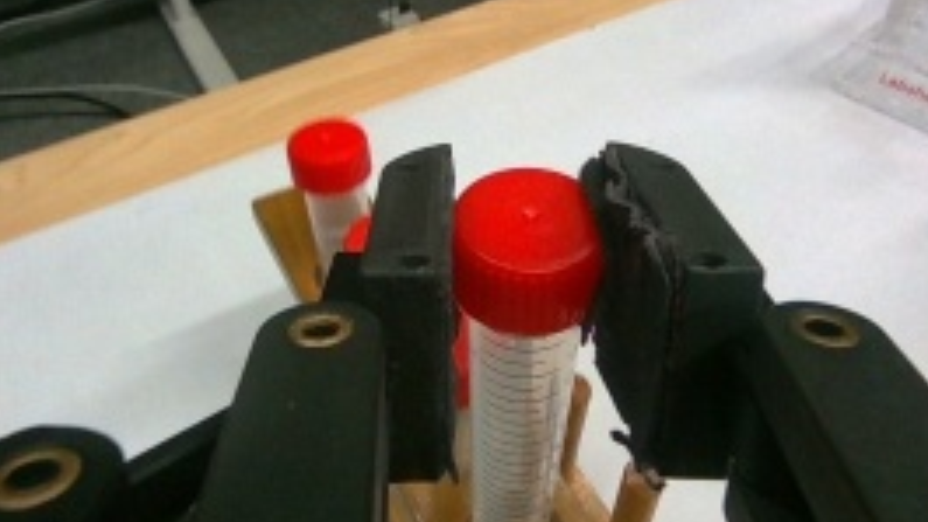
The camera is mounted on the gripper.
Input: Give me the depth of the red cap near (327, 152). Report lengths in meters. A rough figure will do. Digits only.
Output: 0.19
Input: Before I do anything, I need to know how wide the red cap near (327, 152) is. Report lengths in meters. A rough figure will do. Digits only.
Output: 0.02
